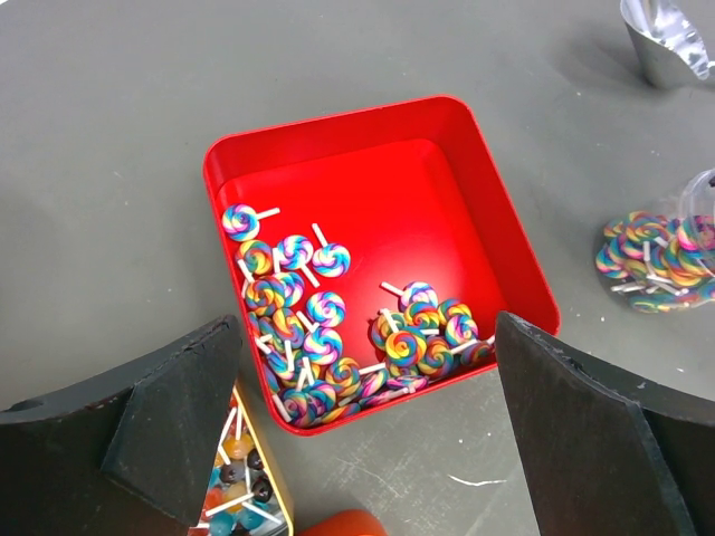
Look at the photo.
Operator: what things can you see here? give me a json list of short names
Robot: ["red tray", "swirl lollipops", "clear jar of lollipops", "metal scoop", "yellow-edged container of round lollipops", "red-orange object at the bottom edge", "grey surface", "black gripper fingers"]
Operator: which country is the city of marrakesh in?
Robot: marrakesh is in morocco.
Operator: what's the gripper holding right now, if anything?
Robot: nothing, it looks open and empty
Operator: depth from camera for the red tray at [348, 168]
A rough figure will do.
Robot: About 33 cm
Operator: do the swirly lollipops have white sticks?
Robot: yes, the swirly lollipops have white sticks.
